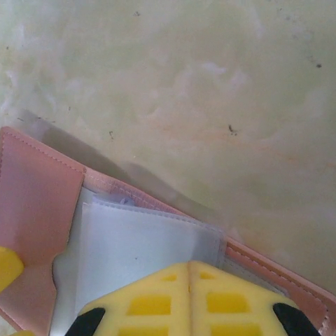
(1) What translation of the gripper, in its own frame, lands the fingertips on the holder near <27, 182>? Measure in mm.
Solution: 79 left, 10 up, 50 forward
